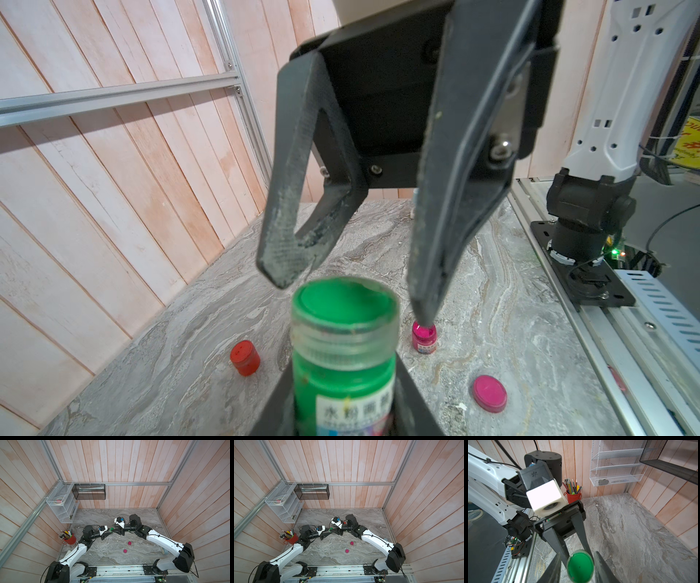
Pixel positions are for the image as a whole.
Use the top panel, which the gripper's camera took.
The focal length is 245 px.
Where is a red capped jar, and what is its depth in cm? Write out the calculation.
Pixel: (245, 357)
Edges: (236, 343), (254, 371)
Apparent span = √((254 - 236)² + (371 - 343)²) = 33 px
Actual span ≈ 4.6 cm
Depth = focal length × actual span / apparent span = 245 × 4.6 / 33 = 34.2 cm
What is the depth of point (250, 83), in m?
0.703
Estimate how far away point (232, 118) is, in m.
0.695
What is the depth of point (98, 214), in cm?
42.8
